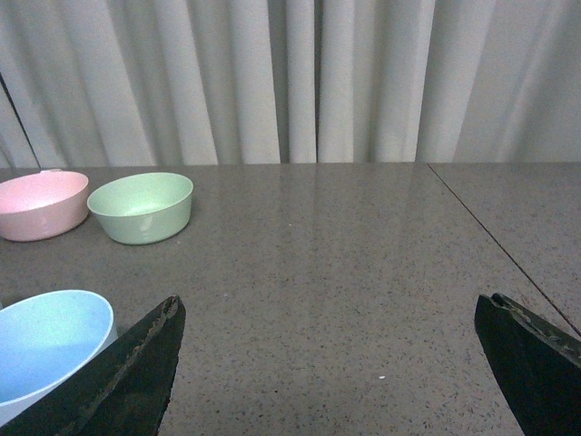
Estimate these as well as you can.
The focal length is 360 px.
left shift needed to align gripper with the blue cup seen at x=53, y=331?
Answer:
yes
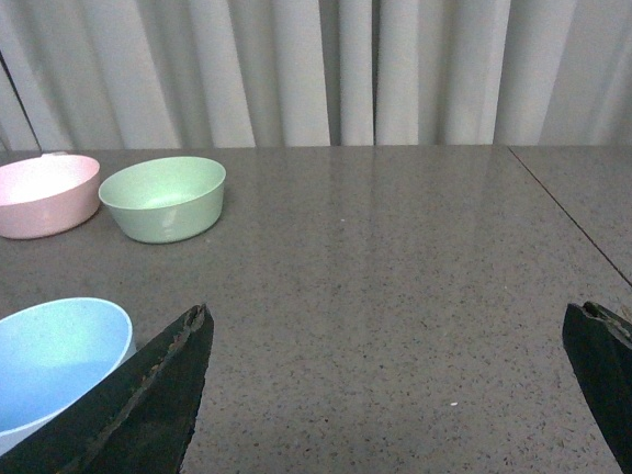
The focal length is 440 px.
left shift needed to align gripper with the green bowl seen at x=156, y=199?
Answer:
yes
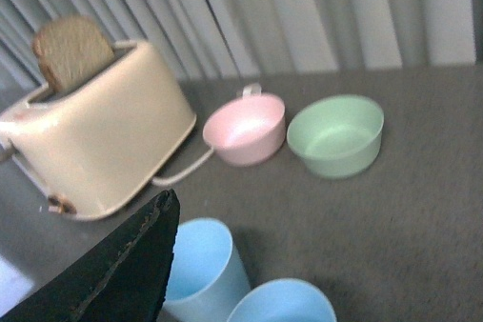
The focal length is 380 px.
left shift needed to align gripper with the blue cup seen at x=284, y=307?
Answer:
yes
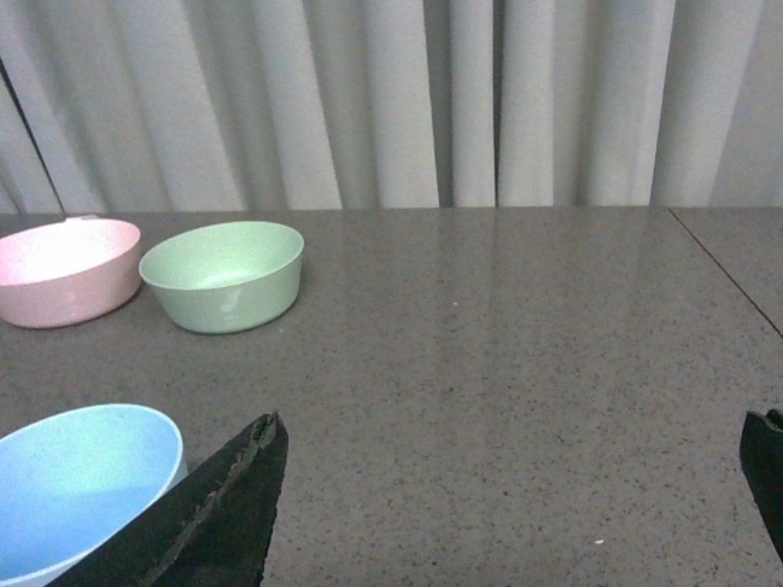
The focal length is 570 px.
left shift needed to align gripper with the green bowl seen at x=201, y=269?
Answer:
yes
